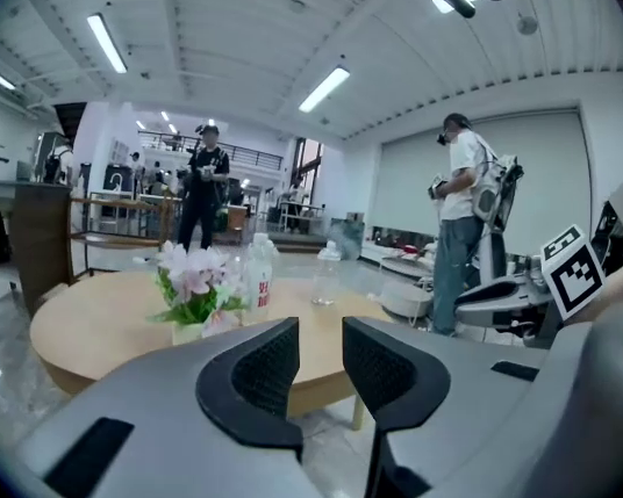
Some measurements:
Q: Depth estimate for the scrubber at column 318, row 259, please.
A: I can't see the scrubber here.
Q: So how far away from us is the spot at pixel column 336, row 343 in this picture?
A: The spot at pixel column 336, row 343 sits about 0.39 metres away.
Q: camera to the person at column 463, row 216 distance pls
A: I'd estimate 0.83 metres.
